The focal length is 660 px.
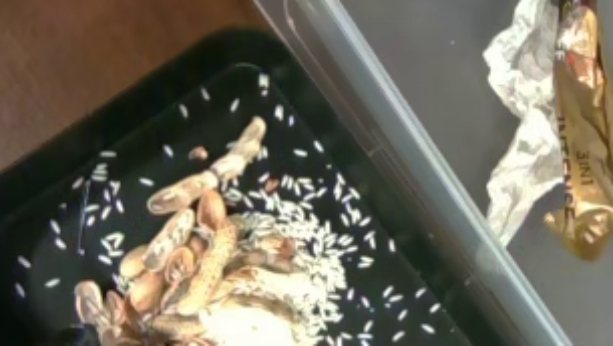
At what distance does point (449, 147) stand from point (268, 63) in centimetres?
10.3

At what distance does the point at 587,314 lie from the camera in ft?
1.125

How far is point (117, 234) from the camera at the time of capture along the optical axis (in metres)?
0.327

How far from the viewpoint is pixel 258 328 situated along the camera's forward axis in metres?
0.323

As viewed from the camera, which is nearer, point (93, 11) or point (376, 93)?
point (376, 93)

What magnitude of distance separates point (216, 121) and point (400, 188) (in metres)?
0.097

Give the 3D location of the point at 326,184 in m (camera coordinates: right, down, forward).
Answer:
(0.011, 0.005, 0.336)

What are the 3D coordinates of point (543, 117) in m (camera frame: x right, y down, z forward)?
(0.121, -0.028, 0.319)

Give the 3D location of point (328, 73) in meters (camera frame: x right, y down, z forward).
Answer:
(0.012, -0.051, 0.333)

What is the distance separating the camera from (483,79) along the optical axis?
34.3 centimetres

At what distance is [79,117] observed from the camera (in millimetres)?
330

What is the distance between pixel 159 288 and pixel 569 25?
0.779ft

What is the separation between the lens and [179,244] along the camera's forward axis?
0.324 meters

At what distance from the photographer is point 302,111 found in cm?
33.5

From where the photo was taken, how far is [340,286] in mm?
334

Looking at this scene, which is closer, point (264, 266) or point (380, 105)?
point (380, 105)

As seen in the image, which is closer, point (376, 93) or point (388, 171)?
point (376, 93)

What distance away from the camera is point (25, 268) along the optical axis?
1.066ft

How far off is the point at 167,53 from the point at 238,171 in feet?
0.221

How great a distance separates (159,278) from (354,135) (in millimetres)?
113

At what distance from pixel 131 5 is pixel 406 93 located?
14.3 cm
